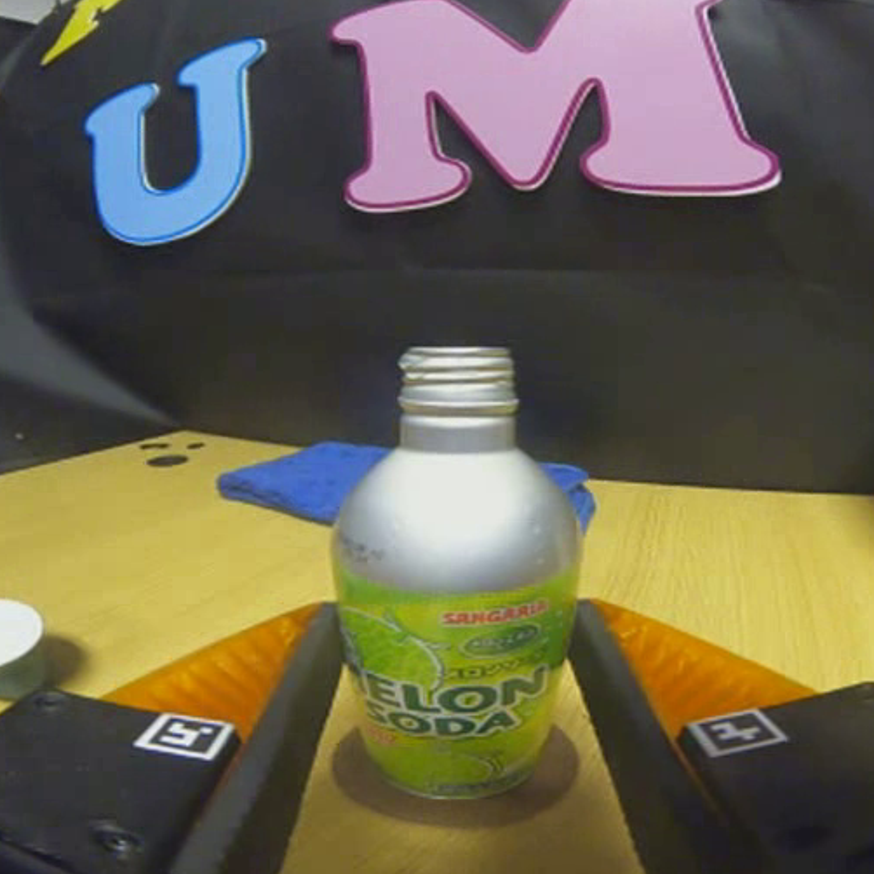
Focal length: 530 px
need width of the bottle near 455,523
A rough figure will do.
6 cm
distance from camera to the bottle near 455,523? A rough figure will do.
11 cm
